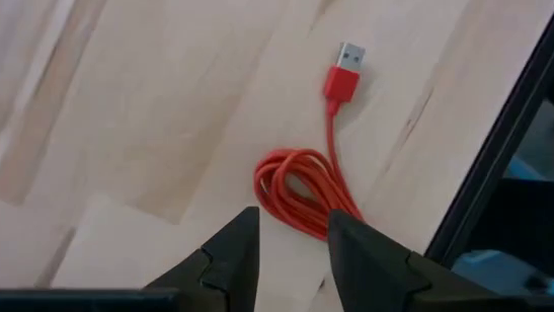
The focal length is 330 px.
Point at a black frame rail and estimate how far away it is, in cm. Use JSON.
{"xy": [504, 134], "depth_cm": 20.3}
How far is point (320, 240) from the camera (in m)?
0.20
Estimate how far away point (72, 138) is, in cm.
16.0
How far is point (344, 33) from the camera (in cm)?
17.8
